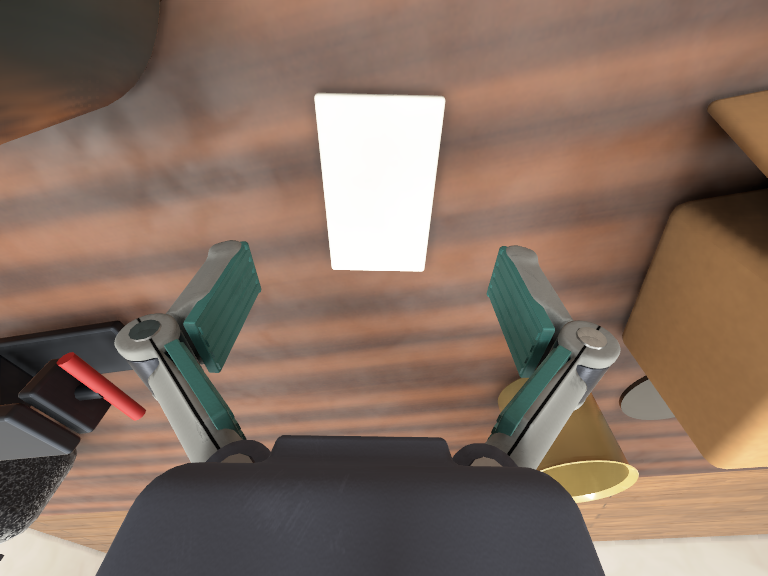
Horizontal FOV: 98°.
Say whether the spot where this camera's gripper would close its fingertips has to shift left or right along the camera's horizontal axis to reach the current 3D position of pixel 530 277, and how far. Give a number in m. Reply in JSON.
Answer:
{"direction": "right", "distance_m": 0.053}

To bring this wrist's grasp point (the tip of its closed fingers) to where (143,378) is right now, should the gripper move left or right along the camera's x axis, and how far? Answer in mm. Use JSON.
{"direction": "left", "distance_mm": 63}

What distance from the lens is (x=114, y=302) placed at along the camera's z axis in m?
0.24

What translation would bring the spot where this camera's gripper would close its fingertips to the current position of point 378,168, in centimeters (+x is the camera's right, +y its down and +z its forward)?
(0.1, -5.3, 3.4)

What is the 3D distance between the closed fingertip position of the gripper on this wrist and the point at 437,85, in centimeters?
8.9

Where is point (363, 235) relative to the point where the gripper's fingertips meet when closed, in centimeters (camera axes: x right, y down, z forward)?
(-0.8, -2.3, 6.0)

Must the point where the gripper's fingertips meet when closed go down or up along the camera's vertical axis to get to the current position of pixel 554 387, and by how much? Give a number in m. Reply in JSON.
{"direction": "down", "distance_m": 0.033}

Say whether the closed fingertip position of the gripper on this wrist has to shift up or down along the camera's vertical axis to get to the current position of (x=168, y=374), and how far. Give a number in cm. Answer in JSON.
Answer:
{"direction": "down", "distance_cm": 3.0}

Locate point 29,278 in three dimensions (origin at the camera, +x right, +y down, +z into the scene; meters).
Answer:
(-0.241, -0.006, 0.226)

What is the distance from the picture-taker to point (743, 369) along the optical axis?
15.5cm

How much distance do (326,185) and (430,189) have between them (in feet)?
0.18

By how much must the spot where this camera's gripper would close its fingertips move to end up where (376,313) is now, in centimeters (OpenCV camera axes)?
(-0.2, 2.7, 10.9)

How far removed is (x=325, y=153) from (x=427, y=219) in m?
0.07

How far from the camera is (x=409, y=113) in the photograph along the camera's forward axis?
0.15 metres

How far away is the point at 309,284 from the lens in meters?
0.23

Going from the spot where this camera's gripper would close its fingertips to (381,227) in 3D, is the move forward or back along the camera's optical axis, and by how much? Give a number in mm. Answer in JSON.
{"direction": "forward", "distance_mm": 57}

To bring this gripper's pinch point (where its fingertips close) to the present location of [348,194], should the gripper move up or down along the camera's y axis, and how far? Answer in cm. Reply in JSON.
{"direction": "up", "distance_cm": 4.2}

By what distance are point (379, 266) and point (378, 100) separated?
0.09 metres

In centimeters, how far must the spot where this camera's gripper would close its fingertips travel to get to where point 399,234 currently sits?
6.5

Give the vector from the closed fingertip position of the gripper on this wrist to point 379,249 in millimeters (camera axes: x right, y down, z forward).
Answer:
(1, -15, 67)
